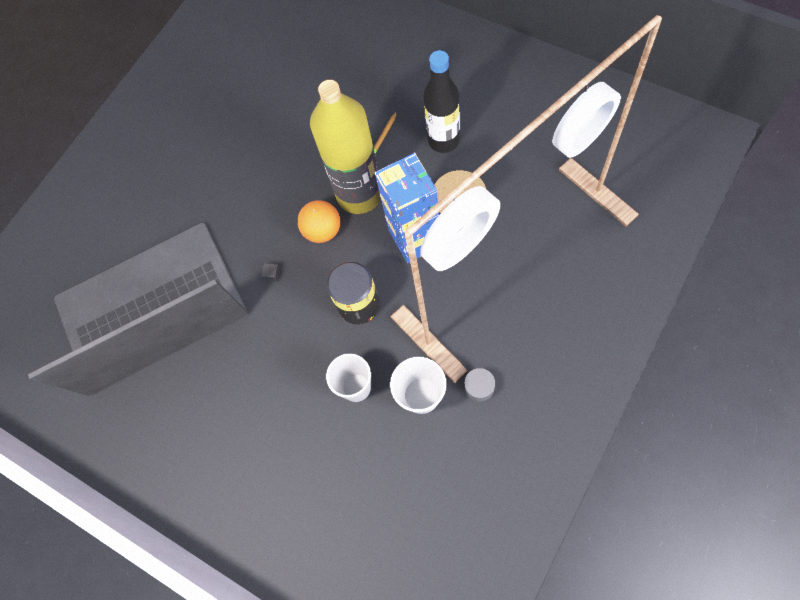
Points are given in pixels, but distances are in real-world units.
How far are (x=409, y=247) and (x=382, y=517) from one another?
499 mm

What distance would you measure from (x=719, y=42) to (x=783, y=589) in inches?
49.66

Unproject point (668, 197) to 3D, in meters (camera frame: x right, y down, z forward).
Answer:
(0.475, -0.181, 1.266)

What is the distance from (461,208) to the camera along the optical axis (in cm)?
82.3

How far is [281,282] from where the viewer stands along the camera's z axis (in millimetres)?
1276

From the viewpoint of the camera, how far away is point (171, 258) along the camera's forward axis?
4.262 feet

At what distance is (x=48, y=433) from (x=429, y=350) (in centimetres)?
66.4

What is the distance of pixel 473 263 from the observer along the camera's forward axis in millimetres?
1256

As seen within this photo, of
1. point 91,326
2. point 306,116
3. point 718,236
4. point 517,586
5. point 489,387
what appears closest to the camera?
point 517,586

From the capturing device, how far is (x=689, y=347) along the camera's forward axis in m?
1.888

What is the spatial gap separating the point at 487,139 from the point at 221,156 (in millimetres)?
510

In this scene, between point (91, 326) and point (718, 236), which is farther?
point (718, 236)

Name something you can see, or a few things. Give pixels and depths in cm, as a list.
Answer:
- laptop [136,298]: 127.8 cm
- bottle [346,149]: 110.8 cm

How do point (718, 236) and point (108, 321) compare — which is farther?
point (718, 236)

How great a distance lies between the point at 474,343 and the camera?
120.6cm

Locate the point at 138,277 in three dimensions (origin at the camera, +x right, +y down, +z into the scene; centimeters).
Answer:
(-47.2, -4.1, 129.2)

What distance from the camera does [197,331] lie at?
1208 millimetres

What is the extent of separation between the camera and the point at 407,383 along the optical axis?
1179 millimetres
